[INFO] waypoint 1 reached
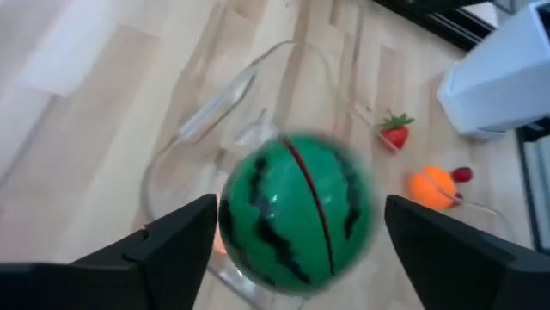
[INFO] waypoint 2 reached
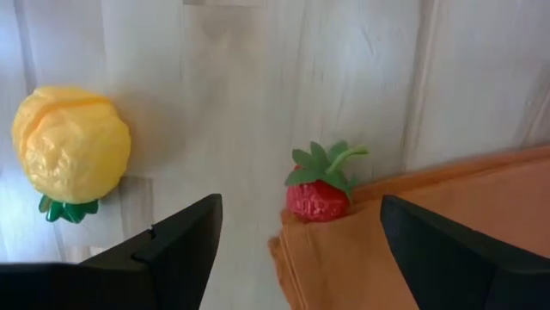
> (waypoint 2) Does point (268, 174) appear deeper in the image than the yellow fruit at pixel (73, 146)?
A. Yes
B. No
A. Yes
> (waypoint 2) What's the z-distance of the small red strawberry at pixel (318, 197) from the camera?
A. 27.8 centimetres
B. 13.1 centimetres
B. 13.1 centimetres
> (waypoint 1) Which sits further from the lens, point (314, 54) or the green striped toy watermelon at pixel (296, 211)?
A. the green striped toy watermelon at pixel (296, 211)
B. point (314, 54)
B. point (314, 54)
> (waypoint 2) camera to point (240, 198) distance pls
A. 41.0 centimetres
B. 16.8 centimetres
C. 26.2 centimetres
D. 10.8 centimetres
B. 16.8 centimetres
